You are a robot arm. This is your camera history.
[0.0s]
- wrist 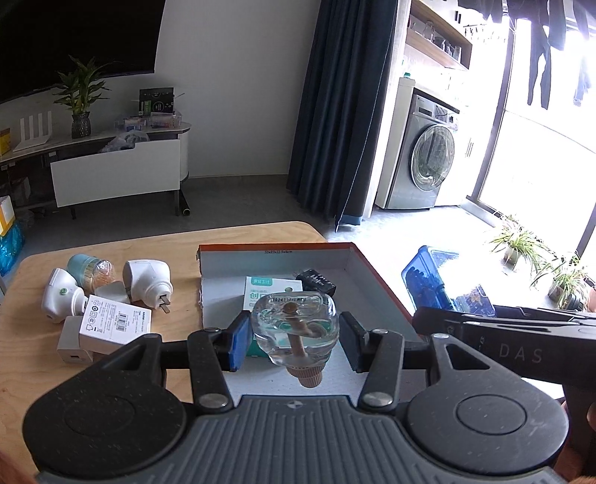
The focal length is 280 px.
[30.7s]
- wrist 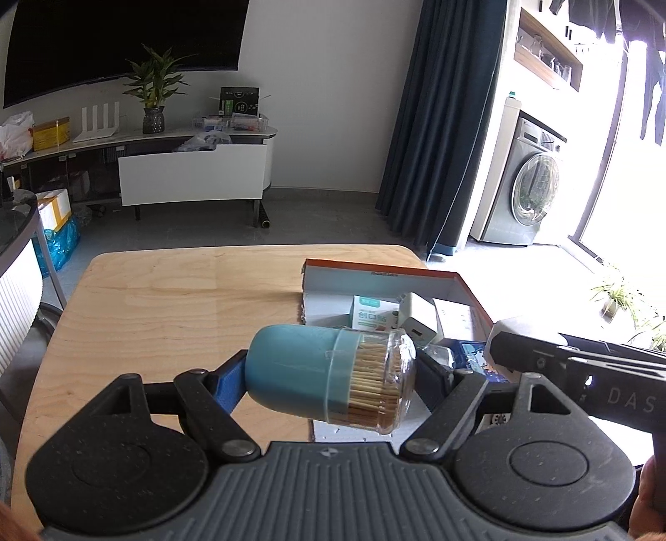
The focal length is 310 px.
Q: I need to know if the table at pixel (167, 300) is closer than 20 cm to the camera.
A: no
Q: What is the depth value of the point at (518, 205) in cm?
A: 153.1
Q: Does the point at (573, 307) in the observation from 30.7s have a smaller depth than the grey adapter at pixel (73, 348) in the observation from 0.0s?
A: no
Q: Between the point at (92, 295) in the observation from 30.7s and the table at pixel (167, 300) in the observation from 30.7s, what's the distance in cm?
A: 11.4
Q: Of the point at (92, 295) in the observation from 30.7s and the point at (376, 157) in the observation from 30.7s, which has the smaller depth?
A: point at (92, 295) in the observation from 30.7s
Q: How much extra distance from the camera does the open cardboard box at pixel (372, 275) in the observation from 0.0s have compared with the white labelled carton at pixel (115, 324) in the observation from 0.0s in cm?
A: 13.4
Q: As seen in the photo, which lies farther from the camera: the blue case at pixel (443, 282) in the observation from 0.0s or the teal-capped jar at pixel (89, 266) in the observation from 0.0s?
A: teal-capped jar
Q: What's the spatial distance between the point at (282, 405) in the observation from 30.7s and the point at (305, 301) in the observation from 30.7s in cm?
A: 26.7
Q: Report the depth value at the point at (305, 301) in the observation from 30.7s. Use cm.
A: 38.2
